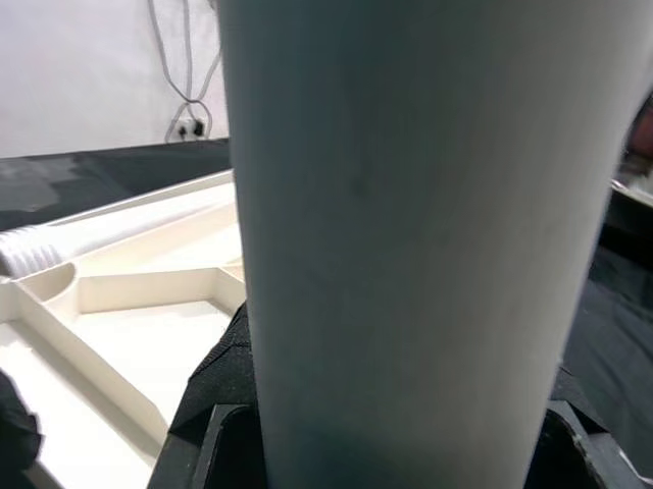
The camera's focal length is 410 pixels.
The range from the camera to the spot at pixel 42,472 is 0.207 meters.
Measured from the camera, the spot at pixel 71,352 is 0.259 meters away.
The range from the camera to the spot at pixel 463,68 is 0.037 meters.
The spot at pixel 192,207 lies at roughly 0.405 meters from the camera.
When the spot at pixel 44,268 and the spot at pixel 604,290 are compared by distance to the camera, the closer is the spot at pixel 44,268.
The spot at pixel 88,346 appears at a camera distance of 0.254 meters.
